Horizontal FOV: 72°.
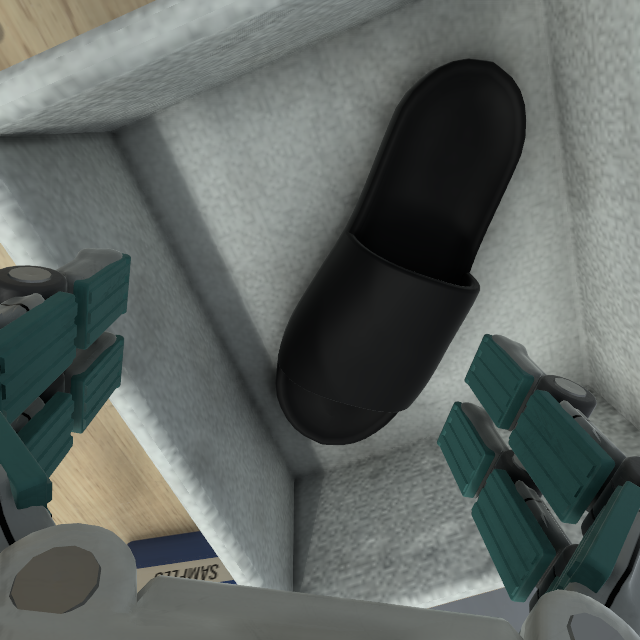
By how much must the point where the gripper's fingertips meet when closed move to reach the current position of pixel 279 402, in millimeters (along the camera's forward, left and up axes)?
(173, 23, -46)

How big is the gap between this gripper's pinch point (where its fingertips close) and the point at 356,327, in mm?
112

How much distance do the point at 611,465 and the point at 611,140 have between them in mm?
210

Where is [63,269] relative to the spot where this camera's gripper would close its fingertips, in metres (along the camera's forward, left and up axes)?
(-0.036, 0.059, 0.027)

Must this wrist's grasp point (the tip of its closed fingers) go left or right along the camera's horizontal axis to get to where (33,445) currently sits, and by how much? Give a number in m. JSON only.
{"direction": "left", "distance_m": 0.057}

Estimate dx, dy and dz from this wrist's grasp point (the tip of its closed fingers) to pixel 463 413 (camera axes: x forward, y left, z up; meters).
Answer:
(0.005, -0.056, -0.018)

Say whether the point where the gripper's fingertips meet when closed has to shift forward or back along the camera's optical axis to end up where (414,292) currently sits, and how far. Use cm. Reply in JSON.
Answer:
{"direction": "forward", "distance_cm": 9.0}

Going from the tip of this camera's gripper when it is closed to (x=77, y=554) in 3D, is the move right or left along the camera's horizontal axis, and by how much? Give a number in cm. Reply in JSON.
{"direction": "left", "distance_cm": 1.9}

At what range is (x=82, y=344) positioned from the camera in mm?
114

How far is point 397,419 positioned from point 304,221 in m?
0.182

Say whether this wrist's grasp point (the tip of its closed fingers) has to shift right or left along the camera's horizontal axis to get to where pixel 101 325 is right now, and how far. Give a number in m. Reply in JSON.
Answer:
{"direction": "left", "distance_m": 0.054}

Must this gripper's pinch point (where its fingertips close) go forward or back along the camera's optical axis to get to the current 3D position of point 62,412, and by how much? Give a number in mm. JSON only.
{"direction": "back", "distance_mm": 39}

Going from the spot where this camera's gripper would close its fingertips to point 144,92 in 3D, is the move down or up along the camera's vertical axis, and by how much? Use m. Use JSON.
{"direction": "up", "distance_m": 0.115}

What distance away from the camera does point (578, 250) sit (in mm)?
306

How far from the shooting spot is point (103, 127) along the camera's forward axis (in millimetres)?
242

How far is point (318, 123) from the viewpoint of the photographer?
0.890ft

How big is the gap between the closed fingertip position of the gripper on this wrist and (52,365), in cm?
7.3

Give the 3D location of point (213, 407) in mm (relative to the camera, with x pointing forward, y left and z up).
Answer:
(274, 66, -55)

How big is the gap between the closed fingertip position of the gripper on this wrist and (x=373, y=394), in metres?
0.147

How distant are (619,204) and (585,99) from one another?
6.1 cm
